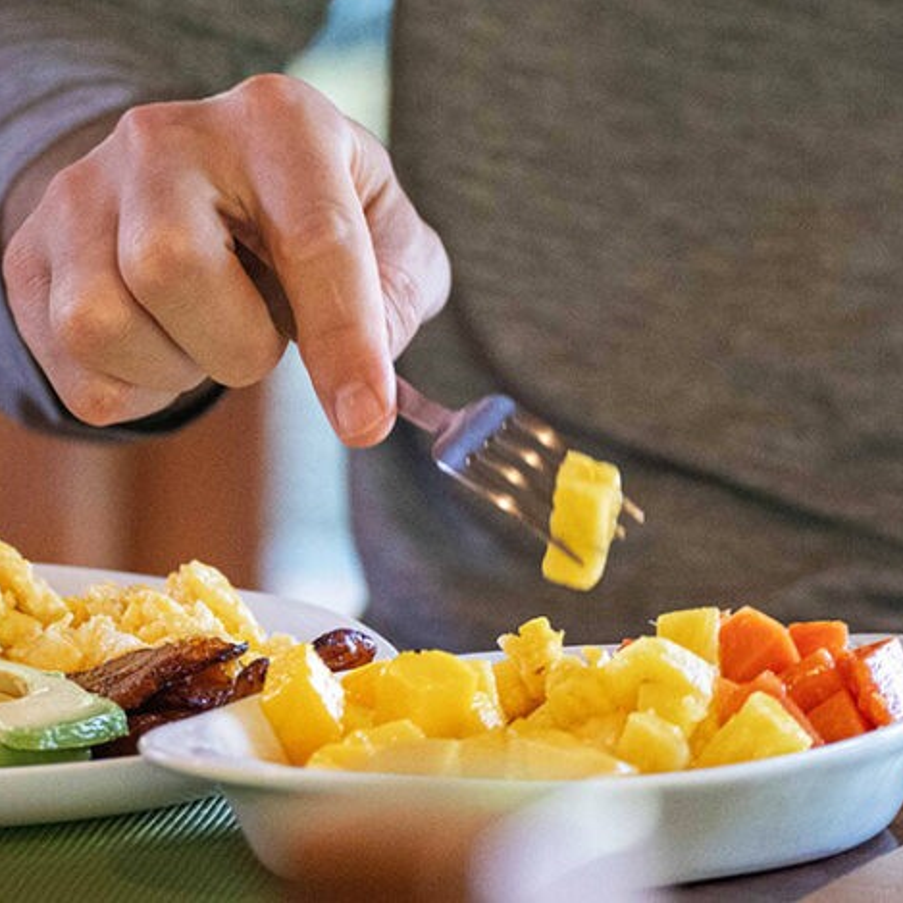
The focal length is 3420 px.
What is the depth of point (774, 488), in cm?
120.0
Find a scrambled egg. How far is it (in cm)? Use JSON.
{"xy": [31, 613], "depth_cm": 98.7}
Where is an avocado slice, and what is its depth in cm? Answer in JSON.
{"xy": [4, 699], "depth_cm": 87.5}
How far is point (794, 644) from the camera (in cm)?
85.1
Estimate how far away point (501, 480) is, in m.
0.893
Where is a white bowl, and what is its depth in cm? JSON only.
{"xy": [684, 801], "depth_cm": 75.7}
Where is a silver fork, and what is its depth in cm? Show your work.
Location: (501, 459)
Edges: (395, 380), (622, 538)
Apparent size = sqrt((622 - 395)**2 + (538 - 380)**2) = 277 px
Physical size ~ 7.3 cm
Distance = focal length * physical size / apparent size = 3420 * 7.3 / 277 = 90.1 cm
